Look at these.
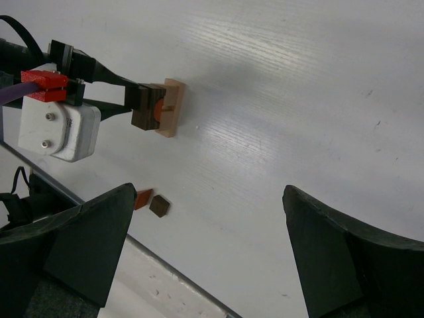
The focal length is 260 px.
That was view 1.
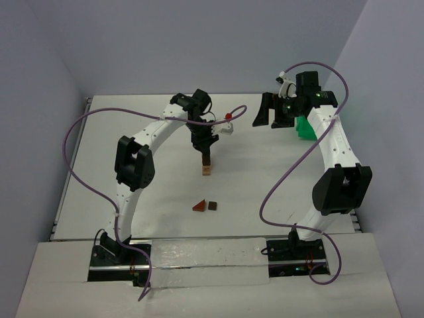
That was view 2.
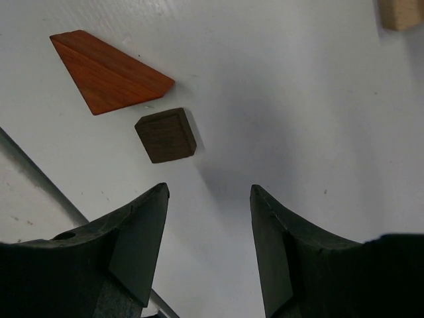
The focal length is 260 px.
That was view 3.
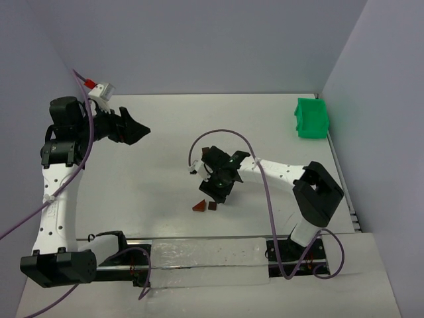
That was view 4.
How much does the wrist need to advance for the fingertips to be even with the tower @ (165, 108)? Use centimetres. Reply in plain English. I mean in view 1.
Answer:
The forward distance from the fingertips along the gripper's pointing direction to the tower @ (165, 108) is 22.2 cm.
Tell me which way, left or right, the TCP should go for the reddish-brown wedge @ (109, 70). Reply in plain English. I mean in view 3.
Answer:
Measured against the claw, the reddish-brown wedge @ (109, 70) lies left.
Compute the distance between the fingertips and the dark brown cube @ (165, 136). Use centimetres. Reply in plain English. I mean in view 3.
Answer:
From the end effector fingertips to the dark brown cube @ (165, 136) it is 4.3 cm.
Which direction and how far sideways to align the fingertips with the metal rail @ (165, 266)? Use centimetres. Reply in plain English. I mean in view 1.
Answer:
For the fingers to line up with the metal rail @ (165, 266), the hand should shift 9.6 cm left.
